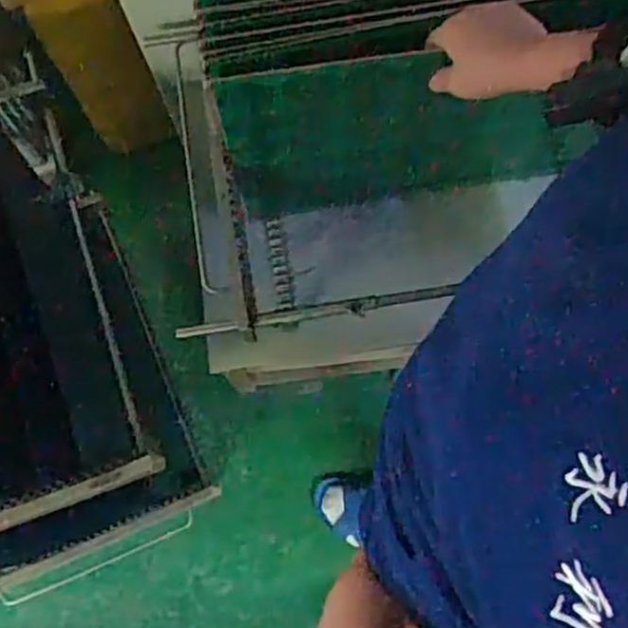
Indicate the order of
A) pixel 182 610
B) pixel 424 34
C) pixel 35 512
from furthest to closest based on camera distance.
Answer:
pixel 182 610, pixel 35 512, pixel 424 34

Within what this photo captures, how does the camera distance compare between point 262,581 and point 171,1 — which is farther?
point 262,581

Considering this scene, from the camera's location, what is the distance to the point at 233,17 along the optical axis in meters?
0.732

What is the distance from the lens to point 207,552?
1.532 meters

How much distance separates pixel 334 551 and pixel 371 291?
2.121ft

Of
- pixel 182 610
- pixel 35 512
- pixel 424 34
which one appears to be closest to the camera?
pixel 424 34

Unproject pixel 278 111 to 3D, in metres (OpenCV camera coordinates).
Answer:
(-0.039, -0.223, 0.807)

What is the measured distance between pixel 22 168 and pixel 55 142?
72mm

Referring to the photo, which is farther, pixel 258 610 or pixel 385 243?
pixel 258 610

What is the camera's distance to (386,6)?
731 mm

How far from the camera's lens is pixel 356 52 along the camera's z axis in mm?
720

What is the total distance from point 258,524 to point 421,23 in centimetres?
111.4

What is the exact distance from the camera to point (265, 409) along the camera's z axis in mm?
1590

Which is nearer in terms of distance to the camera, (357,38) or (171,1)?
(357,38)

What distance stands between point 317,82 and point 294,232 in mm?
370

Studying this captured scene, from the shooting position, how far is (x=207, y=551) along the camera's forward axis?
1.531 metres

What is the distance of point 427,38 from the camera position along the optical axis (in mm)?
711

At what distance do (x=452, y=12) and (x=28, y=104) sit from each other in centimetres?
67.4

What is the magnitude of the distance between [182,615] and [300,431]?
0.419m

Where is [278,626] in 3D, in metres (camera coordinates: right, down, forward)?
(-0.069, 0.604, 1.492)

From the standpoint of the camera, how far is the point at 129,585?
1499 mm

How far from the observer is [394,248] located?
3.642 ft

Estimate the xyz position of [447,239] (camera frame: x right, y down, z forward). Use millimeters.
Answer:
(196, -110, 1102)
